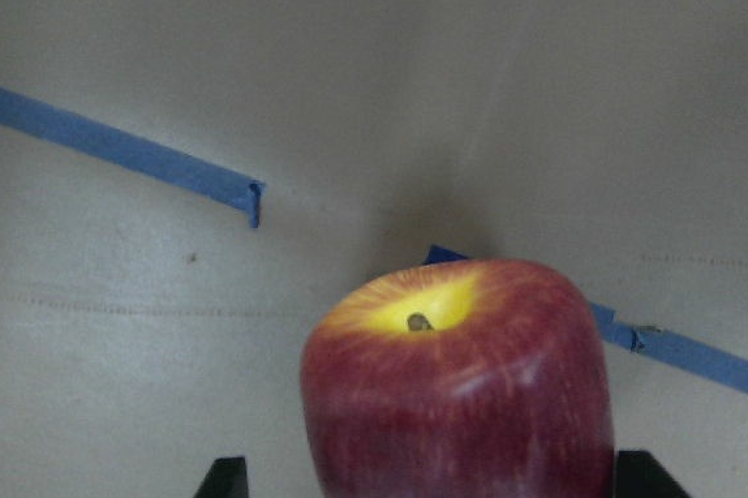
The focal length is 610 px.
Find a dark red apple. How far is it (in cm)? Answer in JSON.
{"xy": [454, 378], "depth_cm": 11.8}
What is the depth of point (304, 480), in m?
0.200
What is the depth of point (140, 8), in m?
0.162
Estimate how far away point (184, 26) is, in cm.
16.3
